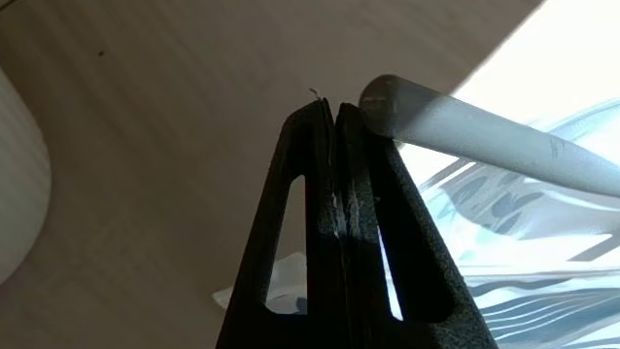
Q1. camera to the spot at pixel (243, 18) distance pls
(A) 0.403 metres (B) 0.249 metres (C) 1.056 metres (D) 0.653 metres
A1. (B)

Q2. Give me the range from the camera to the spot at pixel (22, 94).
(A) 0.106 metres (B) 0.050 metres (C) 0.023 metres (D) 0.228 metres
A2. (D)

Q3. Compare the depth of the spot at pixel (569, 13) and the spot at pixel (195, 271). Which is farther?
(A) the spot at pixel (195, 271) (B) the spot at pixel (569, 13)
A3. (B)

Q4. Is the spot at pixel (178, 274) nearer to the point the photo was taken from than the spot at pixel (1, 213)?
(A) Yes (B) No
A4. (B)

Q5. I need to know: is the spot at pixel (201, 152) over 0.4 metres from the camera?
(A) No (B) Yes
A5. (A)

